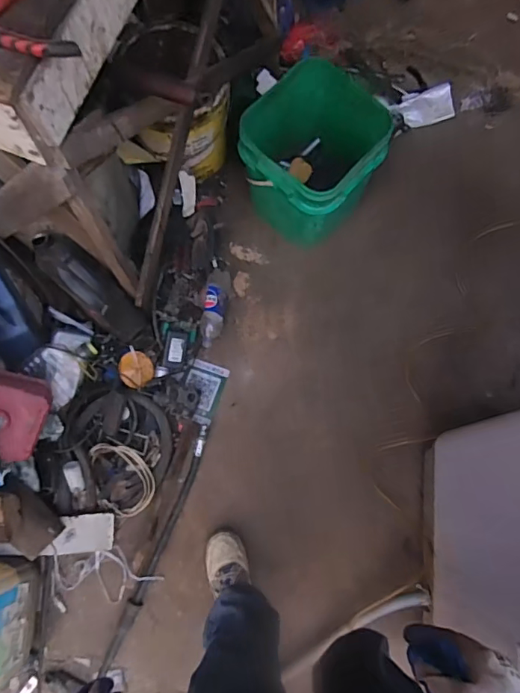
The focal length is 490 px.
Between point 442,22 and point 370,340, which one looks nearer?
point 370,340

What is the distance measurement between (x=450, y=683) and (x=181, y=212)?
1.248m

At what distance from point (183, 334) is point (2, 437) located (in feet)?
1.603

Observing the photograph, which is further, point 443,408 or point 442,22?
point 442,22

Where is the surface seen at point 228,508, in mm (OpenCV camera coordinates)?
(-82, 433, 1270)

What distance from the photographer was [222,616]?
2.557 ft

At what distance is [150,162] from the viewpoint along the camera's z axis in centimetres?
138.2

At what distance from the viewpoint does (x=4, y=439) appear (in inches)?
41.58

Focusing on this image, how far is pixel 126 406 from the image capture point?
1274mm

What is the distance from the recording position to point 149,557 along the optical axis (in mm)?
1214

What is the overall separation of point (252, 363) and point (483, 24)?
1354mm

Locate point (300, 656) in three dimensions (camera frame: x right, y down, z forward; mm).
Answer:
(99, 756, 1133)

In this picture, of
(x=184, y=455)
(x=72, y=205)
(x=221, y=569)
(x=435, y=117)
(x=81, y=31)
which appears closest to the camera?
(x=81, y=31)

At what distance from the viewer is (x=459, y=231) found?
1.432 metres

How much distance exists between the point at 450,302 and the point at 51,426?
3.628ft

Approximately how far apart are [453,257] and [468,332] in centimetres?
22.9

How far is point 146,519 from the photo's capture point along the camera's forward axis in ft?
4.086

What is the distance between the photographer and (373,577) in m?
1.208

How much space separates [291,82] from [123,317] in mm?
759

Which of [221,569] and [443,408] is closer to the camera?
[221,569]

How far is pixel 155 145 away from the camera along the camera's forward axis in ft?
4.493

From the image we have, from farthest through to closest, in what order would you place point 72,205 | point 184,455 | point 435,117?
point 435,117
point 184,455
point 72,205

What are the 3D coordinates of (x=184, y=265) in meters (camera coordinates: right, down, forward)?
(-0.212, -0.225, 1.401)
